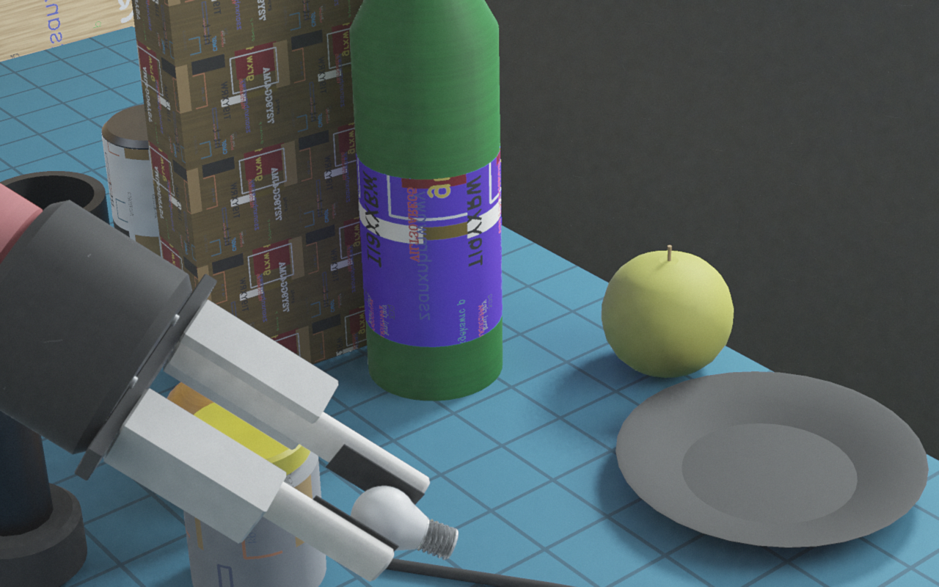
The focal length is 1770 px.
Q: What is the depth value of the bulb at column 403, row 522 (cm)? Use a full sentence.
A: Looking through the camera, the bulb at column 403, row 522 is about 69.8 centimetres away.
Q: What's the spatial distance between the bulb at column 403, row 522 and the plate at column 772, row 458 (cm)? Reply in plain English.
A: Straight-line distance, the bulb at column 403, row 522 to the plate at column 772, row 458: 40.8 centimetres.
Q: Give me the depth of the plate at column 772, row 458. Answer in cm. Use a full sentence.
A: Along the camera's viewing axis, the plate at column 772, row 458 is 105.0 centimetres out.
Q: Please compare the spot at pixel column 353, row 349 and the spot at pixel column 440, row 16 and say which is nearer to the camera. Use a full sentence.
A: Looking at the spot at pixel column 353, row 349 and the spot at pixel column 440, row 16, the camera sits closer to the spot at pixel column 440, row 16.
Q: How far from the camera would you say the spot at pixel column 439, row 310 is (cm)? Use a full sentence.
A: The spot at pixel column 439, row 310 is at a depth of 108.8 centimetres.
